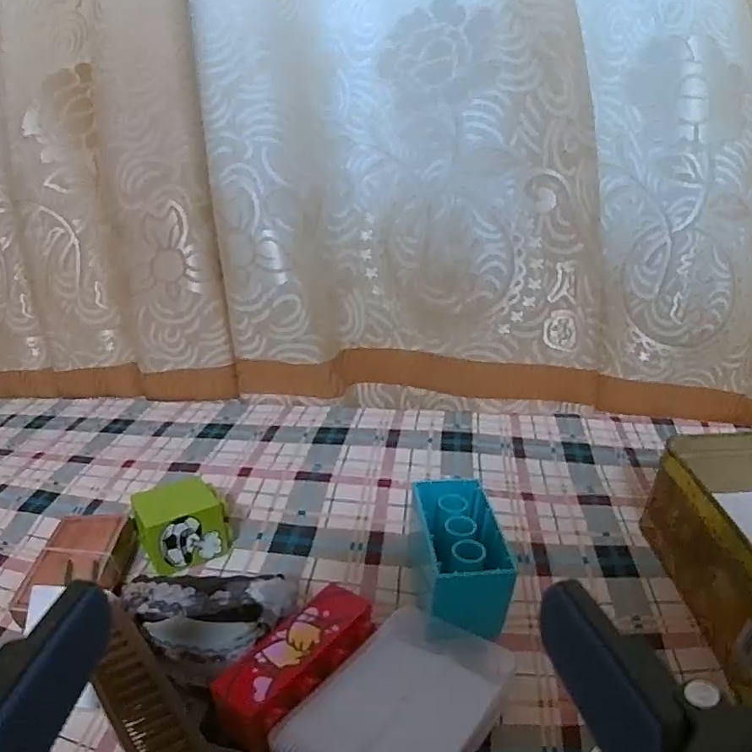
1. So the gripper opens to 0.084 m. Is the green box at x=180, y=517 too wide for it?
Nope.
2. The green box at x=180, y=517 needs to end up where the blue box at x=471, y=601 is; how far left/right, up/down and forward/back should it go by the camera's axes? Measure in metres. Roughly is fine. Use signs: + is right and down and forward.
(0.12, 0.02, -0.05)
3. On the screen, to get to the green box at x=180, y=517, which vertical direction does the red box at x=302, y=651 need to take?
up
